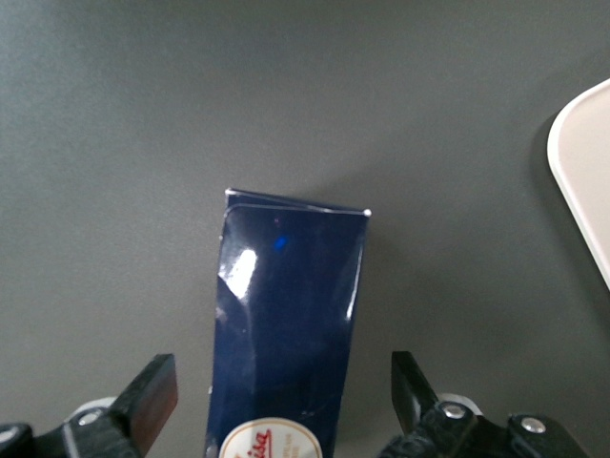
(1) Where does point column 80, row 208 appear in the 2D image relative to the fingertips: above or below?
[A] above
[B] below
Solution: A
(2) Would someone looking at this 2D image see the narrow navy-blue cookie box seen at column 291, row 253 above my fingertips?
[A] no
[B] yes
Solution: B
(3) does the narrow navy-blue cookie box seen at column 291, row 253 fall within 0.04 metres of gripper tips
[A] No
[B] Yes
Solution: A
